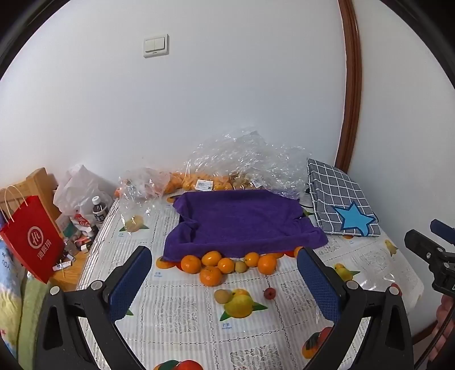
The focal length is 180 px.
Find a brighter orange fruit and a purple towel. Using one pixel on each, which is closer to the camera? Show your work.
Brighter orange fruit: at (190, 263), depth ≈ 32.3 cm
Purple towel: at (237, 222), depth ≈ 45.9 cm
Comparison: 32.3 < 45.9
Answer: brighter orange fruit
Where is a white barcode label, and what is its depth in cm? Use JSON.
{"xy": [204, 185], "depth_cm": 57.6}
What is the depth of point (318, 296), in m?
0.07
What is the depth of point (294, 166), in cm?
52.7
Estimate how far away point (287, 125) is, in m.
0.62
